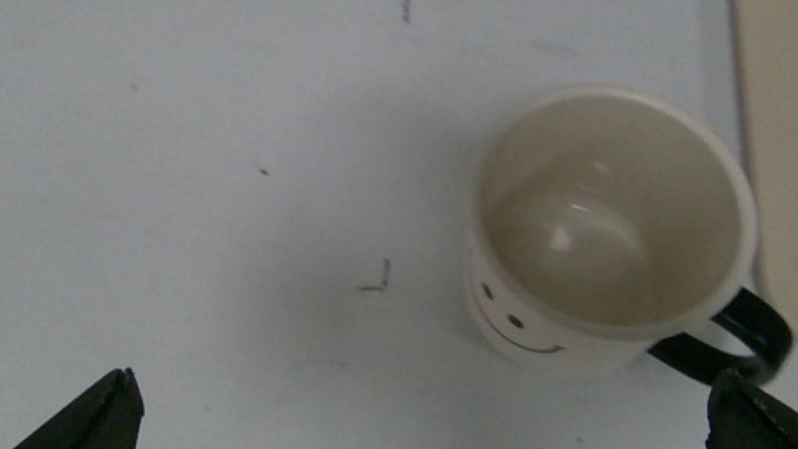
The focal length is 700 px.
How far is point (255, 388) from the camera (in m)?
0.300
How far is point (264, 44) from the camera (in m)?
0.375
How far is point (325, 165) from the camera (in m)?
0.342
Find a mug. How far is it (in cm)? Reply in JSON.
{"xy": [613, 208], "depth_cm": 31.3}
